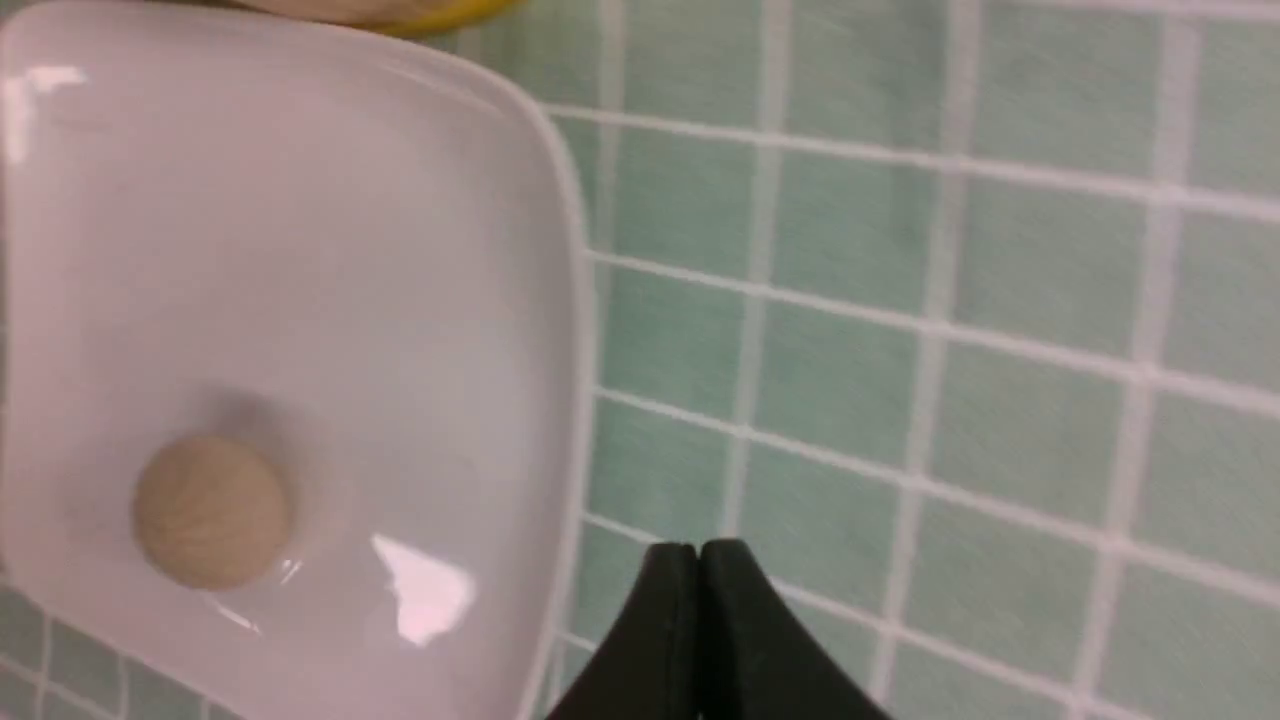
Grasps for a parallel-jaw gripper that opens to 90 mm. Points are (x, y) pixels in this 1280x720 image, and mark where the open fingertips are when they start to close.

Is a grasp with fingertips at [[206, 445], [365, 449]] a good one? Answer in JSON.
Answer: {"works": false, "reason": "finger_hits_object"}

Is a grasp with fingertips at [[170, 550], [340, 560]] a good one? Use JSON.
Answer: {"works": true}

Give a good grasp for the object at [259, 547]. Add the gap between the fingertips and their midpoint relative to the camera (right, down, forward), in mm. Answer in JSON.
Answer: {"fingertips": [[216, 398], [272, 603]], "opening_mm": 76, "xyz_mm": [-149, 45, 328]}

